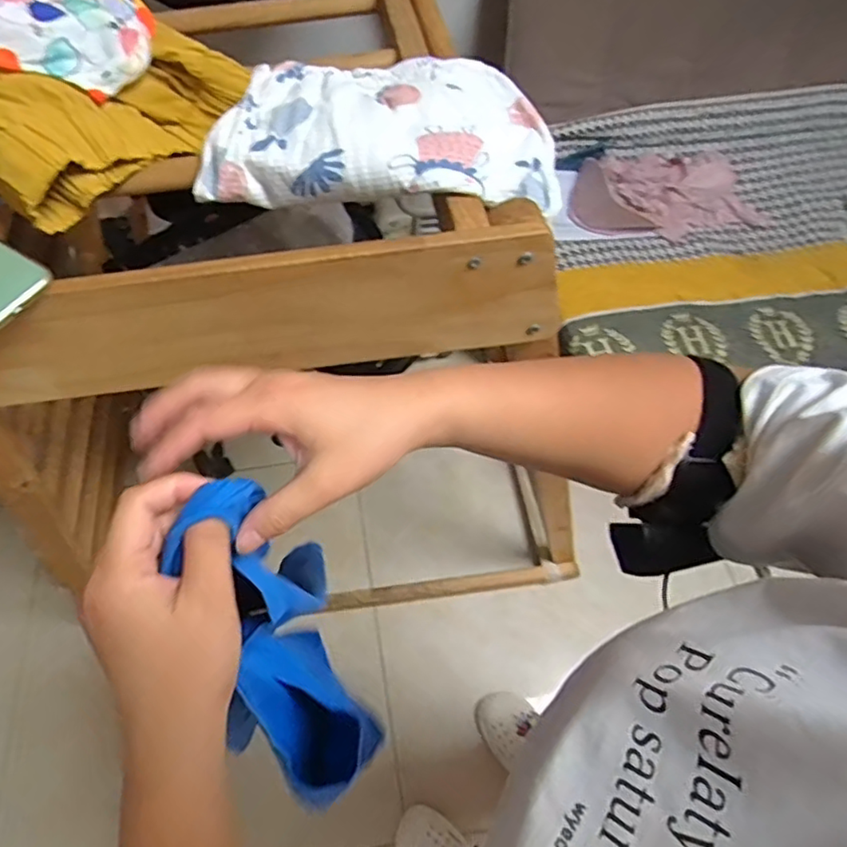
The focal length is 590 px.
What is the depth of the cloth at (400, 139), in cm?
53.4
